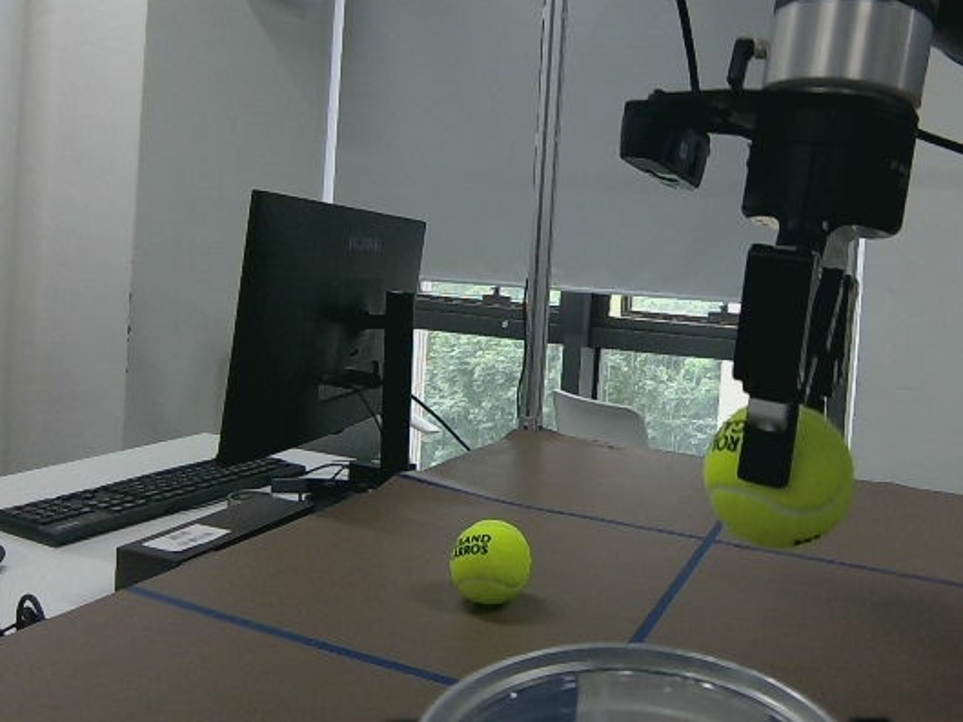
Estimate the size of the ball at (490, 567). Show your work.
Physical size ≈ 6.6 cm
Endpoints: (490, 521), (490, 604)
Size in pixels = 604 - 521 = 83 px
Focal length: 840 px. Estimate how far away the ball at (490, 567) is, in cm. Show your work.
Distance = focal length · physical size / size in pixels = 840 · 6.6 / 83 = 66.8 cm
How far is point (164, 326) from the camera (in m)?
2.22
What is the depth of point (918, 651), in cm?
67.5
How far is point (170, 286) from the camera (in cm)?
222.5
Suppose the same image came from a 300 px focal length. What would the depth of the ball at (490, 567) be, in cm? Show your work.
Distance = focal length · physical size / size in pixels = 300 · 6.6 / 83 = 23.9 cm
